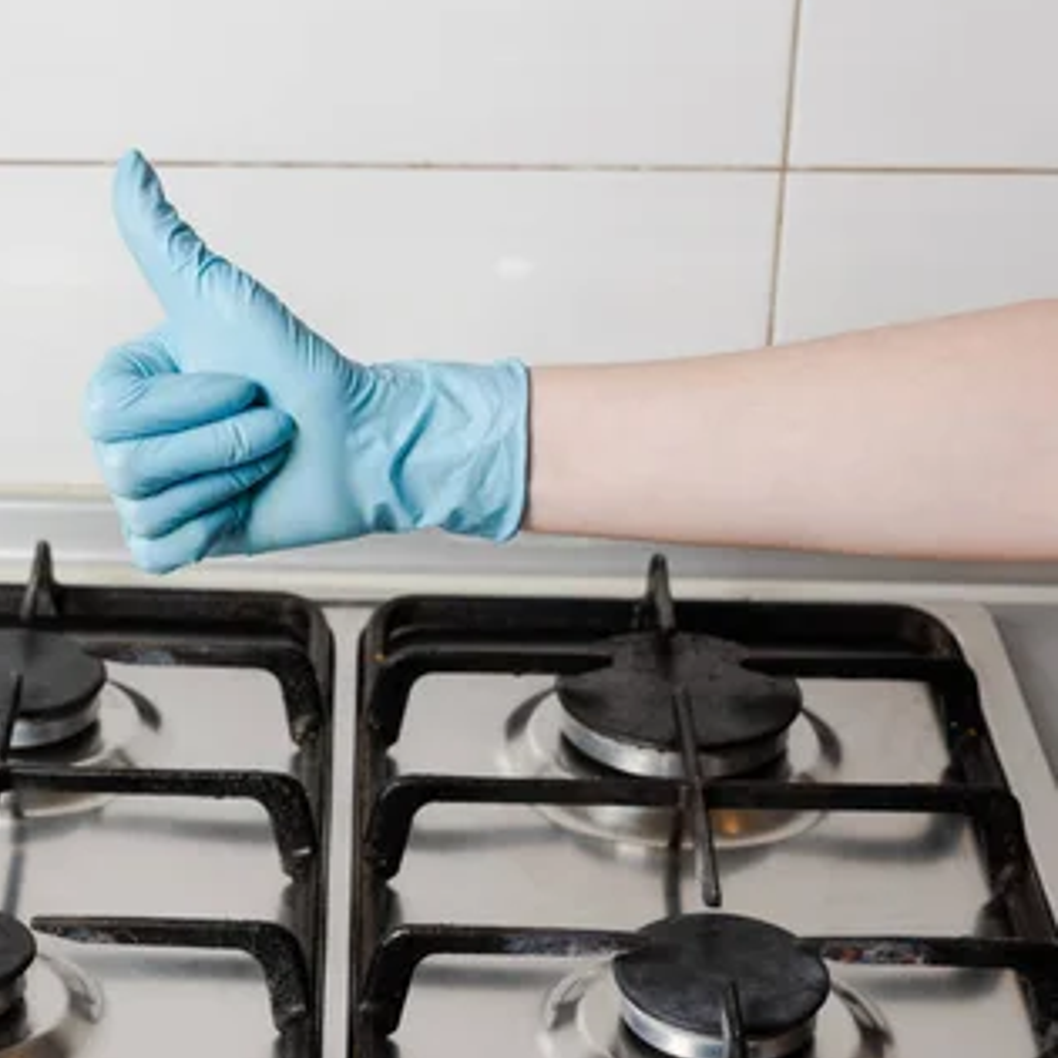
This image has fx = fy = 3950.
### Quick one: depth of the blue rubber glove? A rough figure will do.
1.5 m

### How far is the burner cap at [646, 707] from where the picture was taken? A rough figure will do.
1.5 m

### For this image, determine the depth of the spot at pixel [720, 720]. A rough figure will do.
1.5 m

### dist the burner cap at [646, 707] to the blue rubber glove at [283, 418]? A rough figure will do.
0.2 m

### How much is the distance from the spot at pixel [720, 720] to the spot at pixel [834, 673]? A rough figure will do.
0.1 m

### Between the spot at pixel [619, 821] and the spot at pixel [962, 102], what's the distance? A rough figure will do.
0.4 m

